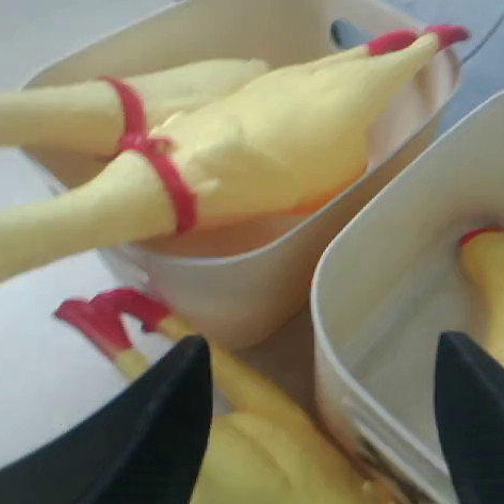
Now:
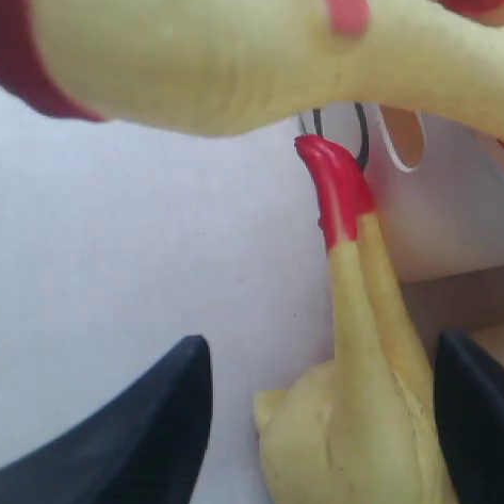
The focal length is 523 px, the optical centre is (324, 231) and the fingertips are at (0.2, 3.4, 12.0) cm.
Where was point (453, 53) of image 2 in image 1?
[24, 229]
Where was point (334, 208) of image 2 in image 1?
[99, 339]
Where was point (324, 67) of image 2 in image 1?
out of view
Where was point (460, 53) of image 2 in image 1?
[29, 226]
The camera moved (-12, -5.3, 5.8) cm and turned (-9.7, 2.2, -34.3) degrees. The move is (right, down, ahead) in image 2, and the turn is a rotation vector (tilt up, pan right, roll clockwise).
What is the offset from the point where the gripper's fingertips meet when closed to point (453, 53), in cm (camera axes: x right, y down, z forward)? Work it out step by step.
Same point in image 1: (24, 229)
Lens distortion: small
Corrected for the turn = (24, 229) rotated by (9.7, -2.2, 34.3) degrees = (68, -44)
Parallax in x = 68 − 453 = -385 px
Pixels from centre = 68 − 324 = -256 px
Depth = (focal length × move right − pixels from centre × move ahead) / parallax = (523 × (-12) − (-256) × 5.8) / (-385) = (-6276 − (-1484.8)) / (-385) = -4791.2 / (-385) = 12.4 cm
Right of the camera = (x − centre x) × depth / focal length = (453 − 324) × 12.4 / 523 = 3.1 cm
Down from the camera = (y − centre y) × depth / focal length = (53 − 231) × 12.4 / 523 = -4.2 cm
Offset = (right, down, depth) − fingertips = (3.1, -4.2, 12.4) − (0.2, 3.4, 12.0) = (2.9, -7.6, 0.4) cm
Would closing now pinch that exact spot? no
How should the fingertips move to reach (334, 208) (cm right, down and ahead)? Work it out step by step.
Same point in image 1: (99, 339)
Lens distortion: small
Corrected for the turn = (99, 339) rotated by (9.7, -2.2, 34.3) degrees = (79, 102)
Parallax in x = 79 − 334 = -255 px
Pixels from centre = 79 − 324 = -245 px
Depth = (focal length × move right − pixels from centre × move ahead) / parallax = (523 × (-12) − (-245) × 5.8) / (-255) = (-6276 − (-1421)) / (-255) = -4855 / (-255) = 19.0 cm
Right of the camera = (x − centre x) × depth / focal length = (334 − 324) × 19.0 / 523 = 0.4 cm
Down from the camera = (y − centre y) × depth / focal length = (208 − 231) × 19.0 / 523 = -0.8 cm
Offset = (right, down, depth) − fingertips = (0.4, -0.8, 19.0) − (0.2, 3.4, 12.0) = (0.2, -4.2, 7.0) cm
Would closing now pinch that exact spot? no
